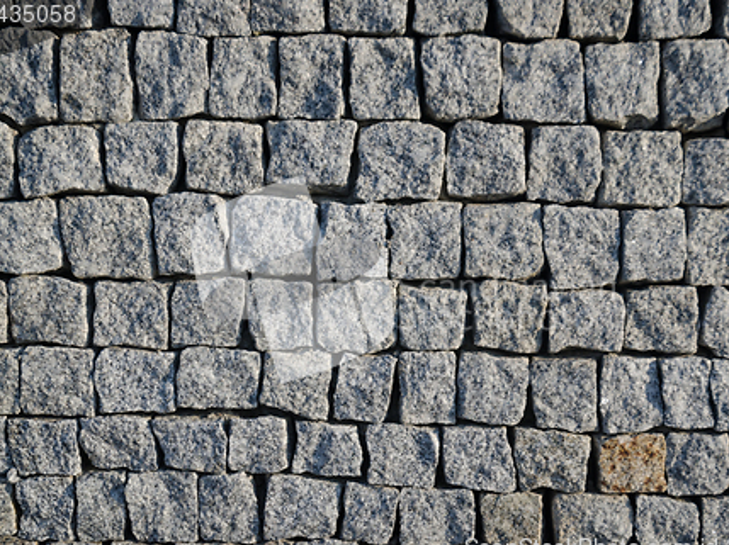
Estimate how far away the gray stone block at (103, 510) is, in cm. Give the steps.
Opposite edges: (100, 471), (100, 540)
Physical size ≈ 38.3 cm
Size in pixels = 540 - 471 = 69 px
Focal length ≈ 500 px
Depth = focal length · physical size / size in pixels = 500 · 38.3 / 69 = 277.5 cm
